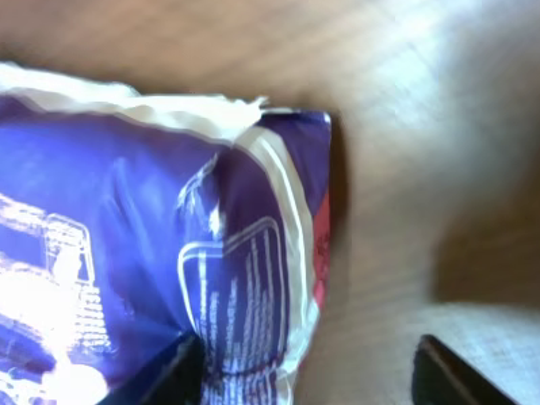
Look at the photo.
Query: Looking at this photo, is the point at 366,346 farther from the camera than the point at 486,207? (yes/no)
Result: yes
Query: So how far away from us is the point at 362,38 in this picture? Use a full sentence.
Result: The picture puts the point at 362,38 at a depth of 93 millimeters.
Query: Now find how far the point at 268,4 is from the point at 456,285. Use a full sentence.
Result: Taking depth into account, the point at 456,285 and the point at 268,4 are 78 millimeters apart.
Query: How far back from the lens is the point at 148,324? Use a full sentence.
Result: Measured from the camera, the point at 148,324 is 88 millimeters away.
